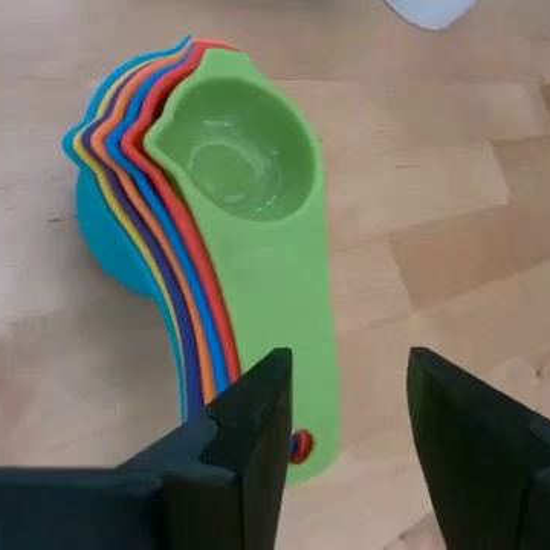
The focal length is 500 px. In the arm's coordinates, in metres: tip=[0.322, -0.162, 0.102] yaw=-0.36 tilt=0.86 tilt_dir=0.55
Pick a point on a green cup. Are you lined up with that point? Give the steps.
Green cup: at (252, 168)
Spot straight below the gripper: (164, 396)
Gap right in the picture ≈ 0.005 m
Gap up in the picture ≈ 0.075 m
Picture right, in the arm's axes = (cos(yaw), sin(yaw)) = (cos(-0.36), sin(-0.36)) = (0.936, -0.352)
Picture up, in the arm's axes = (-sin(yaw), cos(yaw)) = (0.352, 0.936)
Move = gap right · picture right + gap up · picture up = 0.005 · (0.936, -0.352) + 0.075 · (0.352, 0.936) = (0.031, 0.068) m
New position = tip + move = (0.322, -0.162) + (0.031, 0.068) = (0.353, -0.094) m
Distance to move = √(0.031² + 0.068²) = 0.075 m
Lined up (within 0.02 m)? 0.075 ≥ 0.02, so no
